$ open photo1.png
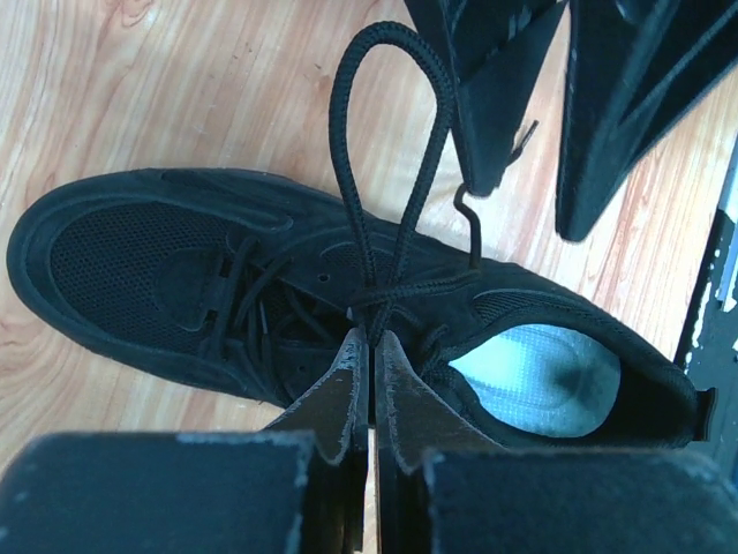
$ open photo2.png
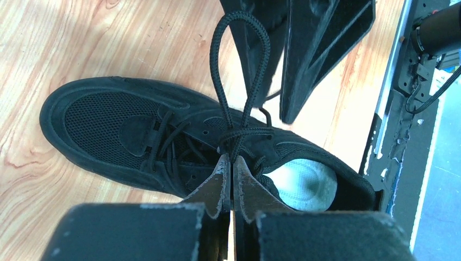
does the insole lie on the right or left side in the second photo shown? right
